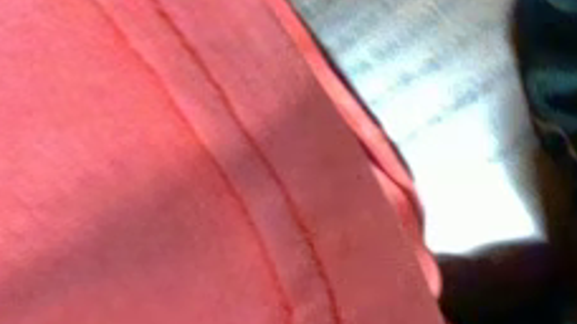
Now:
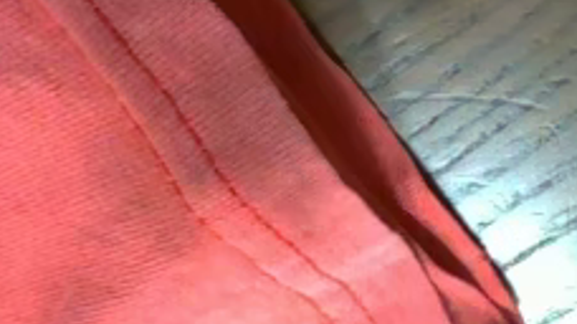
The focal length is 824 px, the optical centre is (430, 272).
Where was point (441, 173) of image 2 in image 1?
[338, 53]
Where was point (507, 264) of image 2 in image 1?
[401, 142]
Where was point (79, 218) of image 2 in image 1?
out of view
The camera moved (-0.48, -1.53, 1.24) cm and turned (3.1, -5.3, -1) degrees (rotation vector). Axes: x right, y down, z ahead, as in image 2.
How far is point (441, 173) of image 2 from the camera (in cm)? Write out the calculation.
Match in image 1: (338, 53)
Lens distortion: small
Corrected for the turn = (338, 53) rotated by (-3.1, 5.3, 1) degrees = (419, 100)
Parallax in y = 100 − 173 = -73 px
Pixels from centre = 100 − 272 = -172 px
Depth = (focal length × move down − pixels from centre × move ahead) ÷ parallax = (824 × (-1.53) − (-172) × 1.24) ÷ (-73) = (-1260.72 − (-213.28)) ÷ (-73) = -1047.44 ÷ (-73) = 14.3 cm
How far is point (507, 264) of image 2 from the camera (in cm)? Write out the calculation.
Match in image 1: (401, 142)
Lens distortion: small
Corrected for the turn = (401, 142) rotated by (-3.1, 5.3, 1) degrees = (479, 187)
Parallax in y = 187 − 264 = -77 px
Pixels from centre = 187 − 272 = -85 px
Depth = (focal length × move down − pixels from centre × move ahead) ÷ parallax = (824 × (-1.53) − (-85) × 1.24) ÷ (-77) = (-1260.72 − (-105.4)) ÷ (-77) = -1155.32 ÷ (-77) = 15.0 cm
